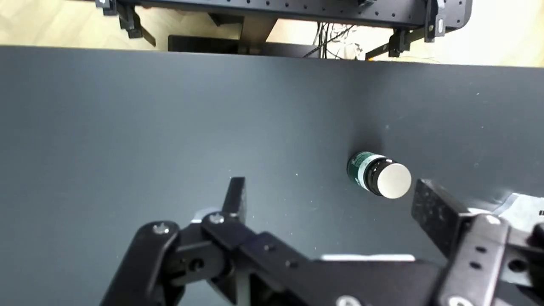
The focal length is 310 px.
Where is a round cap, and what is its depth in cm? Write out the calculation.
Location: (393, 184)
Endpoints: (381, 193), (407, 168)
Size in the image = sqrt((407 - 381)^2 + (193 - 168)^2) = 36 px
True size: about 5.5 cm
Distance = focal length * true size / size in the image = 310 * 5.5 / 36 = 47.4 cm
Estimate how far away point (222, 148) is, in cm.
54.9
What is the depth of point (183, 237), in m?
0.111
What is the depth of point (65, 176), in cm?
51.7
